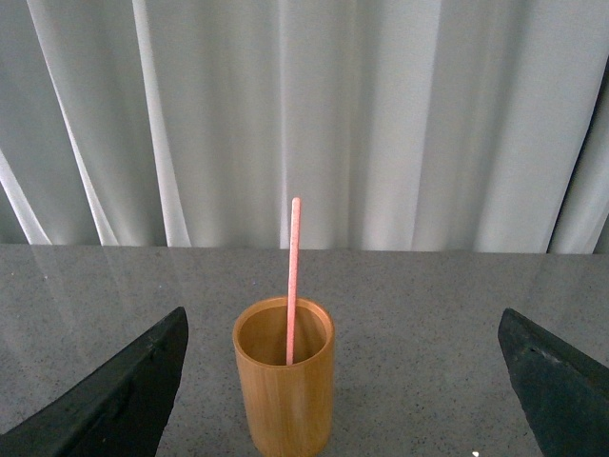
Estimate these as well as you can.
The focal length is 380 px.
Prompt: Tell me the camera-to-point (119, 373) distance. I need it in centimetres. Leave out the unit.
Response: 7.3

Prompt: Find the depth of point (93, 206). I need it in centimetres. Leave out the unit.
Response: 64.0

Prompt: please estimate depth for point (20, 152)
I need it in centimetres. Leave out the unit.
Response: 59.6

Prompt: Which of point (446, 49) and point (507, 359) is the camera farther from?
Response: point (446, 49)

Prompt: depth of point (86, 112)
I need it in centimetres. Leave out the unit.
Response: 54.5

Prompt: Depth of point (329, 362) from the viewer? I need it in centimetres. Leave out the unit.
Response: 30.6

